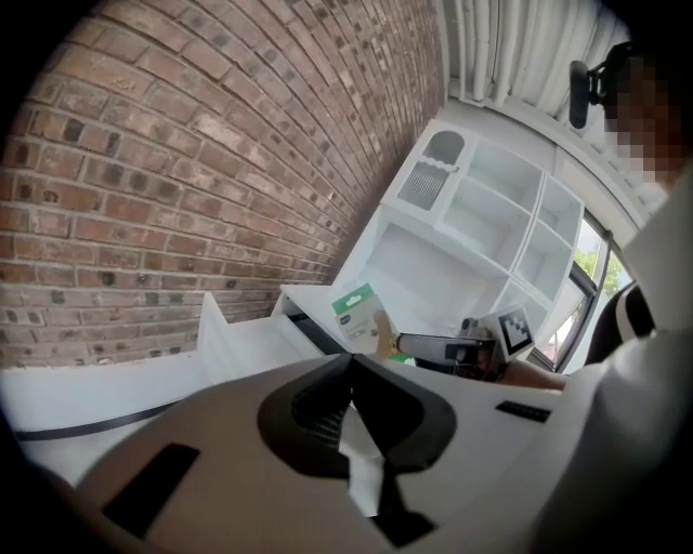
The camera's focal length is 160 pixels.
Depth estimate for the box at (x=360, y=317), please.
=> Depth: 22.7 centimetres.
Depth estimate for pixel (x=200, y=311), please.
=> Depth: 44.9 centimetres.
Depth estimate for pixel (x=417, y=195), please.
=> Depth: 71.8 centimetres.
